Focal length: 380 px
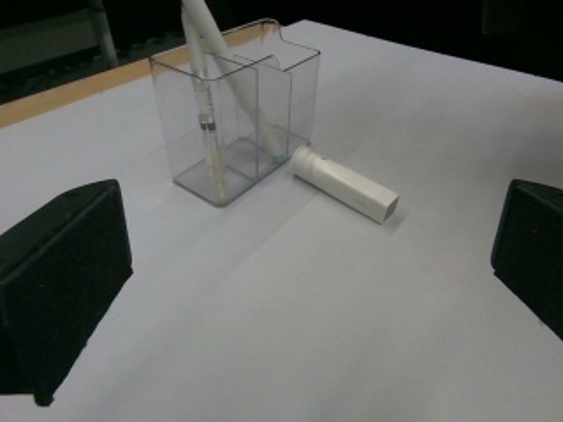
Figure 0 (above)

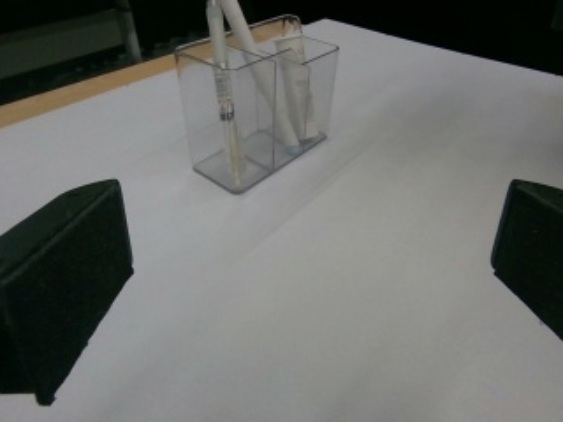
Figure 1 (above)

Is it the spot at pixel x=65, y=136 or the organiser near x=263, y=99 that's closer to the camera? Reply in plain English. Looking at the spot at pixel x=65, y=136 and the organiser near x=263, y=99, the camera sits closer to the organiser near x=263, y=99.
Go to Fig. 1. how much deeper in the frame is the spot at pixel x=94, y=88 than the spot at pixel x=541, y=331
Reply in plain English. From the camera, the spot at pixel x=94, y=88 is more distant than the spot at pixel x=541, y=331 by 27.5 centimeters.
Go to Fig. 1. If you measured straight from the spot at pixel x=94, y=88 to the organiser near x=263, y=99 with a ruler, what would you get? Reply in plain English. The distance of the spot at pixel x=94, y=88 from the organiser near x=263, y=99 is about 32.5 centimeters.
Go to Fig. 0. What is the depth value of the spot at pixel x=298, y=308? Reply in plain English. The estimated depth of the spot at pixel x=298, y=308 from the camera is 22.8 centimeters.
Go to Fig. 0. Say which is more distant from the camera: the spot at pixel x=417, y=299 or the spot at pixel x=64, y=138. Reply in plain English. Seen from the camera, of the spot at pixel x=417, y=299 and the spot at pixel x=64, y=138 the further one is the spot at pixel x=64, y=138.
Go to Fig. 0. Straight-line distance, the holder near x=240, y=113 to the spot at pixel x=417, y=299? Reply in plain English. The segment joining the holder near x=240, y=113 and the spot at pixel x=417, y=299 has a length of 16.7 centimeters.
